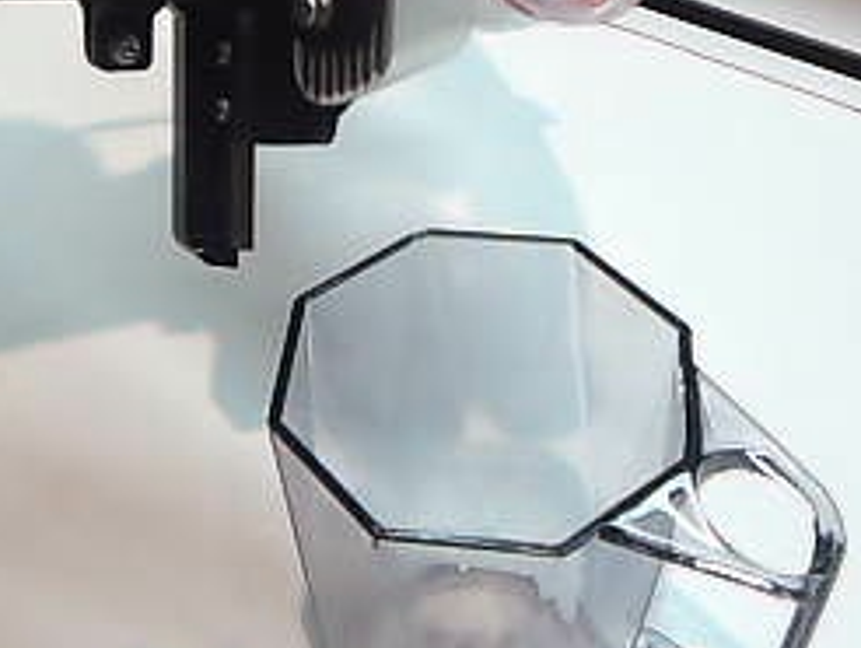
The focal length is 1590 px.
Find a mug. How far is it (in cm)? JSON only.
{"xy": [505, 436], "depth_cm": 35.6}
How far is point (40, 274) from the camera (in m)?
0.47
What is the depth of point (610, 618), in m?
0.29
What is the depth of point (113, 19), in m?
0.34
